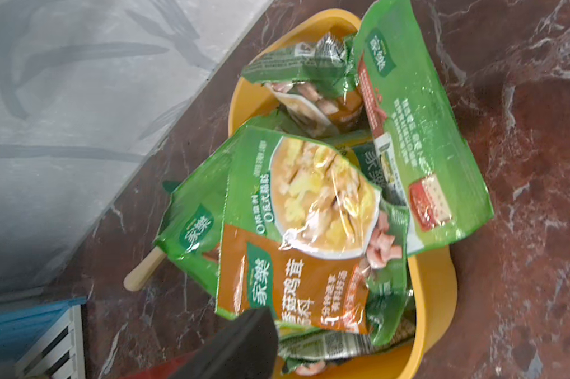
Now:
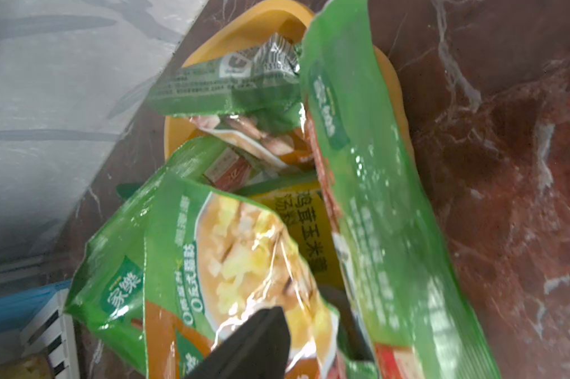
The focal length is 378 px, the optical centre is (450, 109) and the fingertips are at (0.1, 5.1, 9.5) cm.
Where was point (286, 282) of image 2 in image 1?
[333, 199]
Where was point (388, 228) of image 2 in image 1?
[420, 105]
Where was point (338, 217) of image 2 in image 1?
[383, 121]
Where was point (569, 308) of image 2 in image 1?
[530, 206]
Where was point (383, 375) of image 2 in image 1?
[413, 206]
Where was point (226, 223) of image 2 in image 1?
[293, 157]
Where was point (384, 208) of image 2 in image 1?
[417, 95]
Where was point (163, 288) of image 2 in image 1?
[240, 211]
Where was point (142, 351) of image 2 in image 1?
[213, 273]
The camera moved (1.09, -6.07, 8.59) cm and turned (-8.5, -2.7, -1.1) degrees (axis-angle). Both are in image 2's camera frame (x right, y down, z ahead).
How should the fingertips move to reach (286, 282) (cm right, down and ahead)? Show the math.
In image 1: (333, 199)
Lens distortion: small
Without the rotation = (333, 199) rotated by (8.5, 2.7, 1.1) degrees = (354, 139)
Disparity in y = 139 - 282 = -143 px
Pixels from centre = 139 - 109 = 30 px
Depth = (focal length * move down - pixels from centre * move ahead) / disparity = (378 * (-6.07) - 30 * 8.59) / (-143) = (-2294.46 - 257.7) / (-143) = -2552.16 / (-143) = 17.8 cm
Right of the camera ~ -7.7 cm
Down from the camera ~ 7.6 cm
Offset = (right, down, depth) - fingertips = (-7.7, 7.6, 17.8) - (0.1, 5.1, 9.5) = (-7.8, 2.5, 8.3) cm
Between the fingers? no
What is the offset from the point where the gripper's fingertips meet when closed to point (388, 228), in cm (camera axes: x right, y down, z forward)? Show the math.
In image 1: (420, 105)
Lens distortion: small
Without the rotation = (420, 105) rotated by (8.5, 2.7, 1.1) degrees = (438, 48)
Disparity in y = 48 - 228 = -180 px
Pixels from centre = 48 - 109 = -61 px
Depth = (focal length * move down - pixels from centre * move ahead) / disparity = (378 * (-6.07) - (-61) * 8.59) / (-180) = (-2294.46 - (-523.99)) / (-180) = -1770.47 / (-180) = 9.8 cm
Right of the camera ~ -1.6 cm
Down from the camera ~ 2.9 cm
Offset = (right, down, depth) - fingertips = (-1.6, 2.9, 9.8) - (0.1, 5.1, 9.5) = (-1.7, -2.2, 0.3) cm
Between the fingers? no
